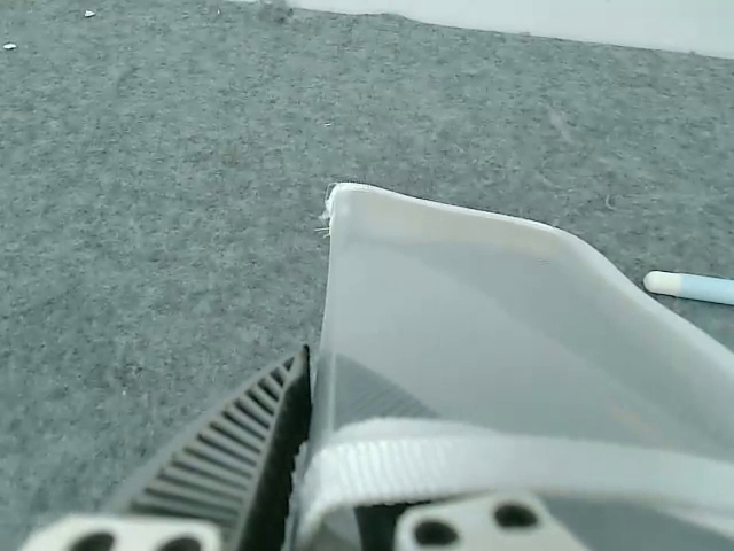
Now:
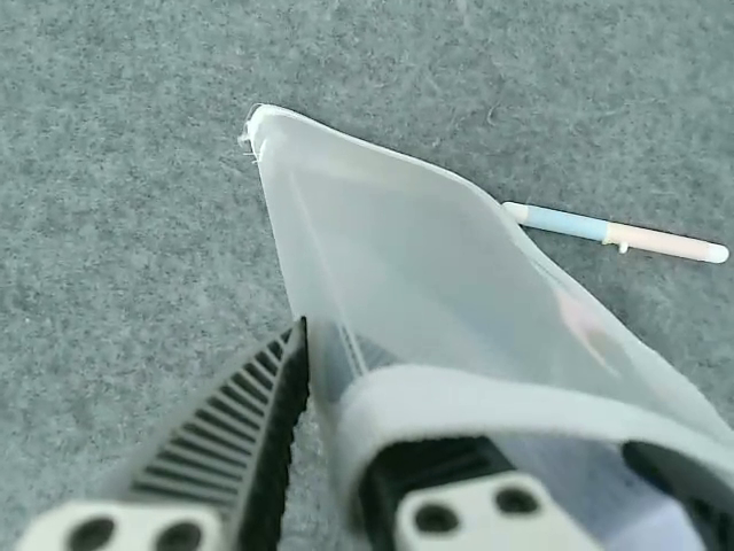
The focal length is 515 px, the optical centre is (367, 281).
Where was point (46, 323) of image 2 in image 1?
[142, 399]
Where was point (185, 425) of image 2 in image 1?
on the gripper
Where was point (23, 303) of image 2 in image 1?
[123, 379]
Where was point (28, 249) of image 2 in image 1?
[139, 326]
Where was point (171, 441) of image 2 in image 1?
on the gripper
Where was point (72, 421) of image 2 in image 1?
hidden
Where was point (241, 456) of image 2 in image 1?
on the gripper
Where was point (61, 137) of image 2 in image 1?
[190, 229]
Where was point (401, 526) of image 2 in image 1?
on the gripper
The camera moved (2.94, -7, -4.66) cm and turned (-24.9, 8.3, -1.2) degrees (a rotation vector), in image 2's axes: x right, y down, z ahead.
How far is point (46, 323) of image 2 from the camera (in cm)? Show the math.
Match in image 1: (142, 399)
Lens distortion: small
Without the rotation = (142, 399) rotated by (24.9, -8.3, 1.2) degrees = (46, 165)
Disparity in y = 165 − 323 = -158 px
Pixels from centre = 165 − 281 = -116 px
Depth = (focal length × move down − pixels from centre × move ahead) / disparity = (515 × (-7) − (-116) × (-4.66)) / (-158) = (-3605 − 540.56) / (-158) = -4145.56 / (-158) = 26.2 cm
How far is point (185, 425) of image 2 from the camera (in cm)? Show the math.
Match in image 1: it moves with the camera, so can't triangulate
Depth by eye ≈ 9.1 cm
